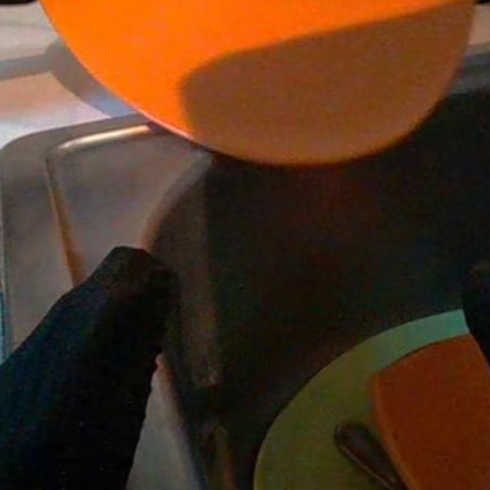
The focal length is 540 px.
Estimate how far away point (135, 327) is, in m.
0.084
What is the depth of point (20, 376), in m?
0.065
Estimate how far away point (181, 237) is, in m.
0.221
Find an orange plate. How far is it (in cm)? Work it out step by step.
Pixel: (276, 39)
Edges: (66, 40), (466, 40)
Size in the image = 466 - 66 = 400 px
Physical size ≈ 19.2 cm
Depth = focal length · physical size / size in the image = 540 · 19.2 / 400 = 25.9 cm
